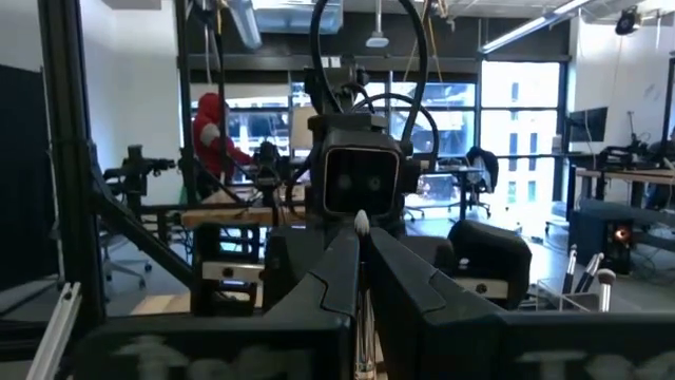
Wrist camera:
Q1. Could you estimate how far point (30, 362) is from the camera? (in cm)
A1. 45.5

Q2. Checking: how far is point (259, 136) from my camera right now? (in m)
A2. 4.134

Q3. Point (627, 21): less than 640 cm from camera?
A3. yes

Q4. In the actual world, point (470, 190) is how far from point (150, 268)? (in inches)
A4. 156.5

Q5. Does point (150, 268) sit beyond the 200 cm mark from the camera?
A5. yes

